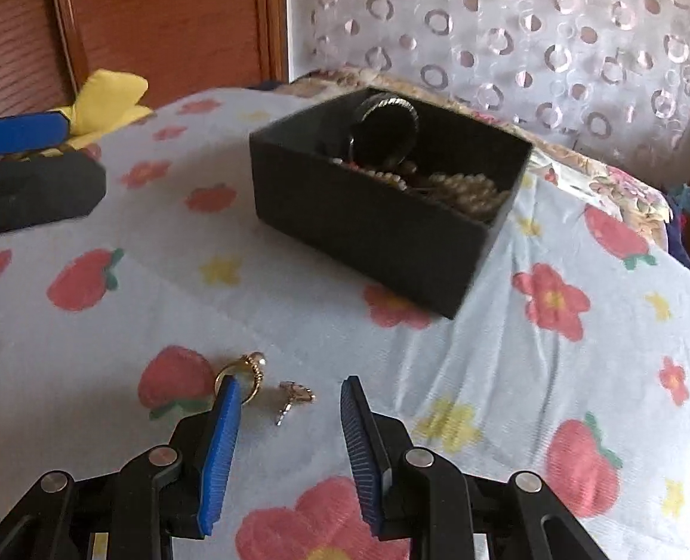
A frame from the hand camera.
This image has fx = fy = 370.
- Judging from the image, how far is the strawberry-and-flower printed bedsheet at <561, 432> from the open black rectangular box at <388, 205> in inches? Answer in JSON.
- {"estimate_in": 5.1}
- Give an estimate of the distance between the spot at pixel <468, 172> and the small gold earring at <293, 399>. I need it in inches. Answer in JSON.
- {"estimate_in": 7.5}
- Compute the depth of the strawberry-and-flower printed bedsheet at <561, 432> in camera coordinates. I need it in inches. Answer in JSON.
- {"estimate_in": 5.4}
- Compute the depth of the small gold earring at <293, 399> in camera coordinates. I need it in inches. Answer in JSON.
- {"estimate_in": 5.5}
